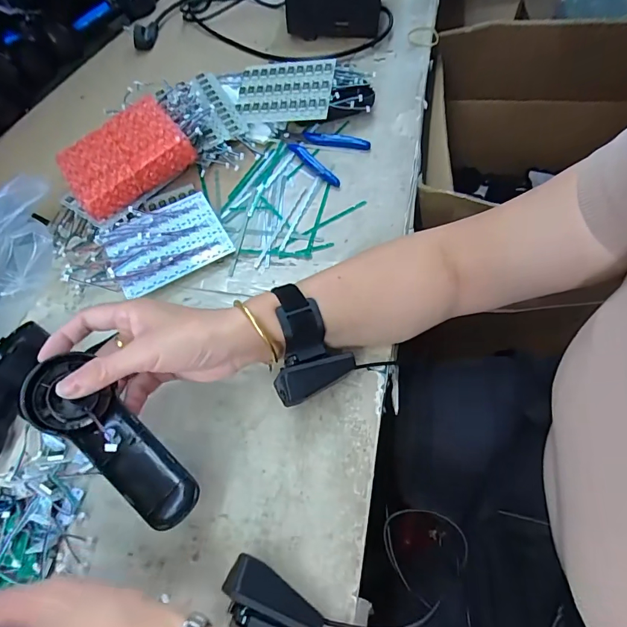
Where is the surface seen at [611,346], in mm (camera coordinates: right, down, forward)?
(189, 21, 265)

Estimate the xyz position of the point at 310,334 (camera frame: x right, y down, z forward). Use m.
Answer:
(-0.002, 0.018, 0.357)

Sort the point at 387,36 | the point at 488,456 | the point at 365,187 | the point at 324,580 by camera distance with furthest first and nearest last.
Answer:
the point at 387,36 > the point at 365,187 > the point at 488,456 > the point at 324,580

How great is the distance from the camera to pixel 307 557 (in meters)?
0.33

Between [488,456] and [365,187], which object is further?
[365,187]

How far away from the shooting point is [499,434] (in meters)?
0.45

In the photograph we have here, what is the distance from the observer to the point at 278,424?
14.96 inches

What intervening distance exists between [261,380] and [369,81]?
0.42 m

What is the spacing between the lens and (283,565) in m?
0.33

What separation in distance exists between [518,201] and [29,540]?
0.48 metres

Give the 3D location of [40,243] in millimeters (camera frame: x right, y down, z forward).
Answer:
(-286, -74, 438)

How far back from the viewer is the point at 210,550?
0.34 m

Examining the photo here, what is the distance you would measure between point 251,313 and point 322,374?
8.2cm

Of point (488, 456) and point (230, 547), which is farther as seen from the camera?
point (488, 456)

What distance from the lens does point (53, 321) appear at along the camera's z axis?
1.529 ft

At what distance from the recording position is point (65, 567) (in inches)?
13.29

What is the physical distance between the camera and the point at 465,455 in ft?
1.52

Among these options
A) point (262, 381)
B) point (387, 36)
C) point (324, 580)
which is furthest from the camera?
point (387, 36)

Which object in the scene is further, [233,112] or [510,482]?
[233,112]

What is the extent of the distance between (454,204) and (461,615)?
0.44 metres

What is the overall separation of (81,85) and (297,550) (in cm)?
73.4

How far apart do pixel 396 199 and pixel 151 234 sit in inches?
11.28

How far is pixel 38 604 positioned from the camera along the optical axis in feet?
0.79
